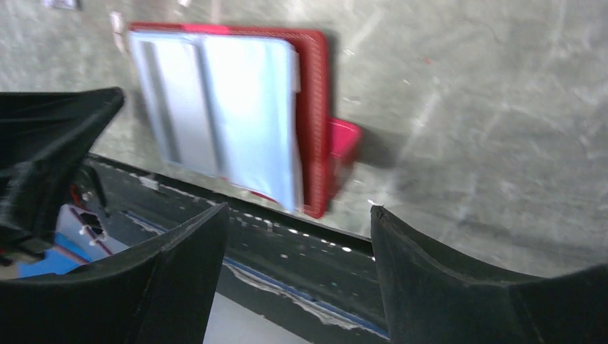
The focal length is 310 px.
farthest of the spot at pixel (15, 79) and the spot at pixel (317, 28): The spot at pixel (15, 79).
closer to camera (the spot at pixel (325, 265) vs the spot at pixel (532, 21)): The spot at pixel (532, 21).
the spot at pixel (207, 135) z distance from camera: 20 centimeters.
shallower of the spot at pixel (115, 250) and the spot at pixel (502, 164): The spot at pixel (502, 164).
